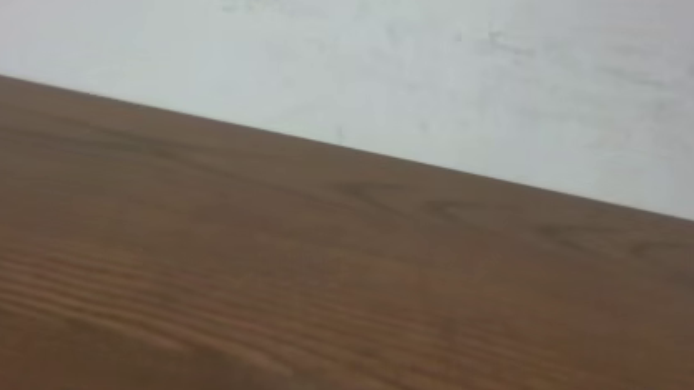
Input: I need the depth offset of the spot at pixel (671, 115) relative to the spot at pixel (268, 279), please.
a: 17.2 cm
b: 10.4 cm
Output: a
Input: If I'm looking through this camera, how far away is the spot at pixel (53, 70)?
a: 66.2 cm
b: 35.3 cm
Output: a
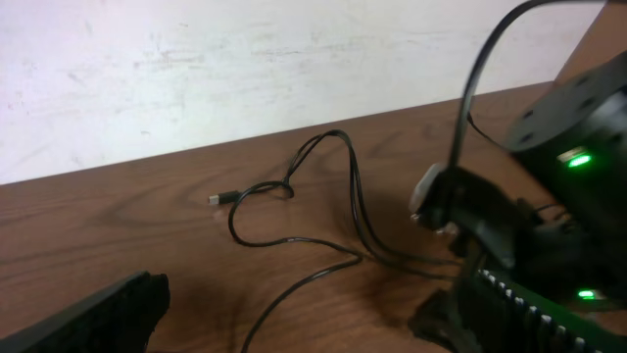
Input: I need the depth offset of the spot at pixel (183, 129) relative to the spot at pixel (336, 291), please.
a: 23.2 cm
b: 11.9 cm
Output: b
Input: If I'm looking through this camera, how far away is the spot at pixel (396, 73)?
a: 59.8 cm
b: 107.6 cm
Output: a
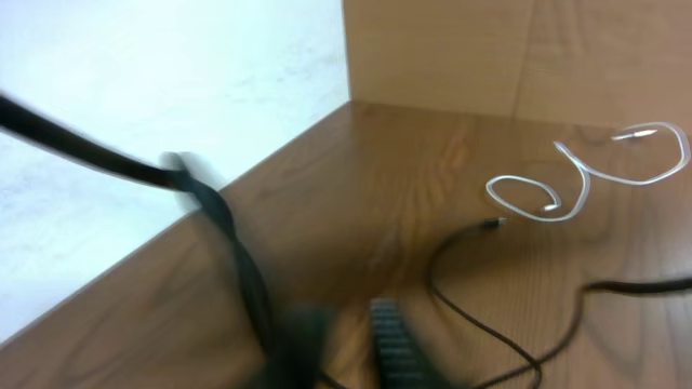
Input: If I'm looking through this camera, how far away is the spot at pixel (597, 237)?
a: 67.3 cm
b: 44.8 cm
Output: b
